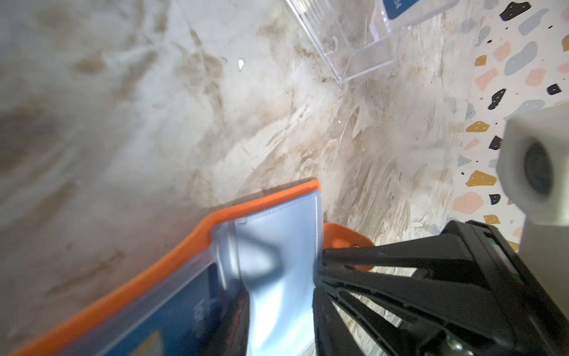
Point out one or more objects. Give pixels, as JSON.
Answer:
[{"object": "clear acrylic tiered rack", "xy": [347, 40]}, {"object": "blue card", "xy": [197, 308]}, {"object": "clear sleeve page", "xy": [277, 240]}]

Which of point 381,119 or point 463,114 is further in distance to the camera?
point 463,114

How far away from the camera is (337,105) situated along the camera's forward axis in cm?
13.0

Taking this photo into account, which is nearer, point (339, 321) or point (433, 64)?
point (339, 321)

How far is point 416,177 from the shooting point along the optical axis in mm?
269

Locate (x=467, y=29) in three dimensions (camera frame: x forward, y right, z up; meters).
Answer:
(0.342, 0.318, 0.251)

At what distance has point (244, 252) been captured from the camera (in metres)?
0.094

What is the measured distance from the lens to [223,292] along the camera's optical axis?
0.088 metres

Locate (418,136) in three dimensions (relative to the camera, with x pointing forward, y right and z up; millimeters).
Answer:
(251, 173, 60)

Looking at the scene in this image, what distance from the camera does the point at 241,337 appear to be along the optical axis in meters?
0.076

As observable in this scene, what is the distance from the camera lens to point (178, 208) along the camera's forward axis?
7.5 cm

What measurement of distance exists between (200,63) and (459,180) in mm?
689

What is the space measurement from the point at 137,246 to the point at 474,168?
71.0cm

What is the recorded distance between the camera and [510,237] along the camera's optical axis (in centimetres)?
48.9

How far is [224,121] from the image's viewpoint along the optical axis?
0.082 metres

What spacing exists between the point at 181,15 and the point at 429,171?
0.362m

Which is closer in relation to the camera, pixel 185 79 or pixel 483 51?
pixel 185 79

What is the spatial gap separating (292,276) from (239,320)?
0.047m
